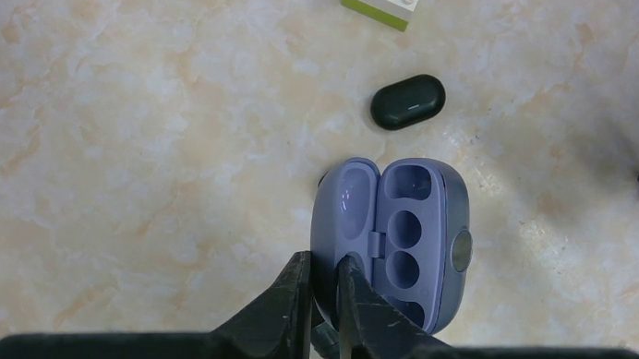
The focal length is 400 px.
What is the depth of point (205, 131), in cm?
36.7
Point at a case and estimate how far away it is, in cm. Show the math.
Position in the image: (391, 218)
Edges: (311, 244), (471, 246)
Apparent size = √((471 - 311)² + (246 - 244)²) = 160 px
Physical size ≈ 5.5 cm
Depth = focal length · physical size / apparent size = 400 · 5.5 / 160 = 13.8 cm
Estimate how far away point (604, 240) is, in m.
0.365
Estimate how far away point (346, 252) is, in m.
0.135
